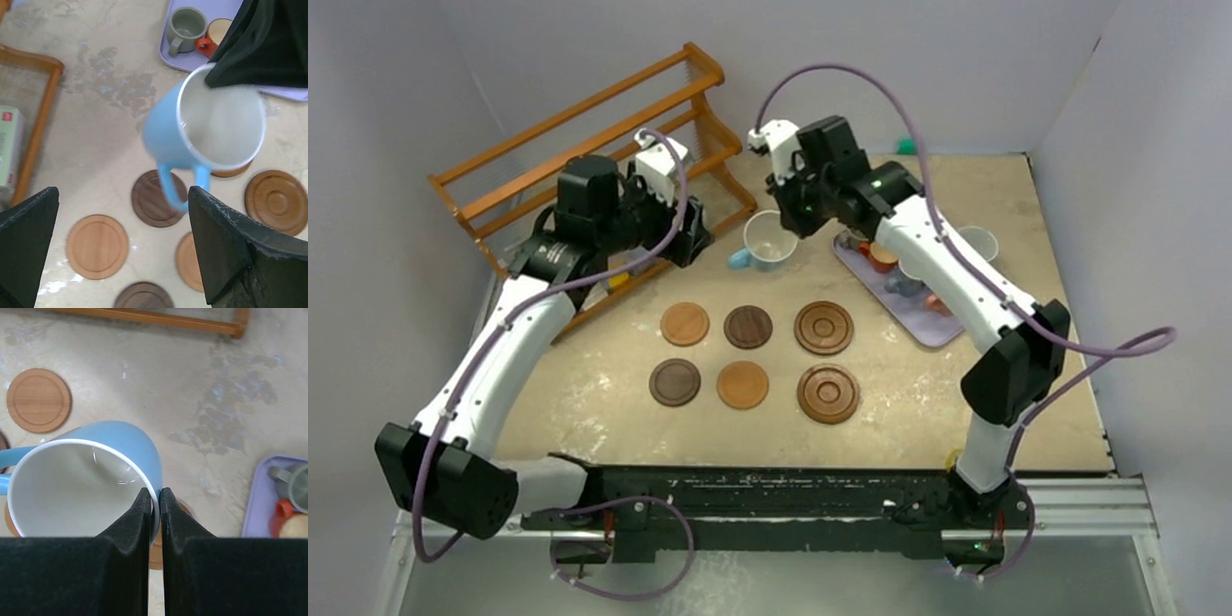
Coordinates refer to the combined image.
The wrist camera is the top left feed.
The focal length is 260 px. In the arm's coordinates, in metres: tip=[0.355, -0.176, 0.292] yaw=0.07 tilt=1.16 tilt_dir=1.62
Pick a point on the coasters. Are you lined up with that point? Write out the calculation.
Coasters: at (96, 245)
Where the gripper would land, going straight down: (119, 221)
Error right in the image ≈ -0.034 m
Error up in the image ≈ -0.035 m
Image right, in the arm's axes = (cos(yaw), sin(yaw)) = (cos(0.07), sin(0.07)) = (0.998, 0.070)
Image up, in the arm's axes = (-sin(yaw), cos(yaw)) = (-0.070, 0.998)
Move = error right · image right + error up · image up = -0.034 · (0.998, 0.070) + (-0.035) · (-0.070, 0.998) = (-0.031, -0.037) m
New position = tip + move = (0.355, -0.176) + (-0.031, -0.037) = (0.324, -0.213) m
Length of the move = √((-0.031)² + (-0.037)²) = 0.048 m
Lined up (within 0.02 m)? 0.048 ≥ 0.02, so no
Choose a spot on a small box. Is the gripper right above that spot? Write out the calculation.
Small box: at (2, 146)
Where the gripper would land, going straight down: (119, 221)
Error right in the image ≈ -0.163 m
Error up in the image ≈ 0.096 m
Image right, in the arm's axes = (cos(yaw), sin(yaw)) = (cos(0.07), sin(0.07)) = (0.998, 0.070)
Image up, in the arm's axes = (-sin(yaw), cos(yaw)) = (-0.070, 0.998)
Move = error right · image right + error up · image up = -0.163 · (0.998, 0.070) + 0.096 · (-0.070, 0.998) = (-0.169, 0.084) m
New position = tip + move = (0.355, -0.176) + (-0.169, 0.084) = (0.186, -0.092) m
Length of the move = √((-0.169)² + 0.084²) = 0.189 m
Lined up (within 0.02 m)? 0.189 ≥ 0.02, so no
